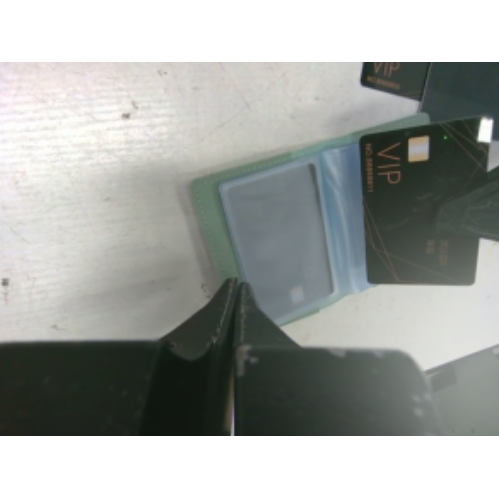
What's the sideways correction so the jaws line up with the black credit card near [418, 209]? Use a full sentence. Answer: The left-right offset of the black credit card near [418, 209] with respect to the end effector is 9.0 centimetres right.
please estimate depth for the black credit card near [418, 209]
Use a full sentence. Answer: In camera coordinates, the black credit card near [418, 209] has a depth of 15.3 centimetres.
